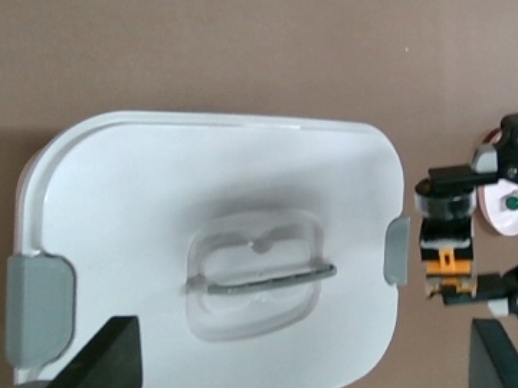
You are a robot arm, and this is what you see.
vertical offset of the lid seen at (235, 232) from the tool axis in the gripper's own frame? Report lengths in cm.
down: 3.0 cm
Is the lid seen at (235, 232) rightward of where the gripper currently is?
no
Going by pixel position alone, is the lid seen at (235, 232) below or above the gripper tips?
above
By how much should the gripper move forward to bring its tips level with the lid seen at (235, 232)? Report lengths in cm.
25.0 cm
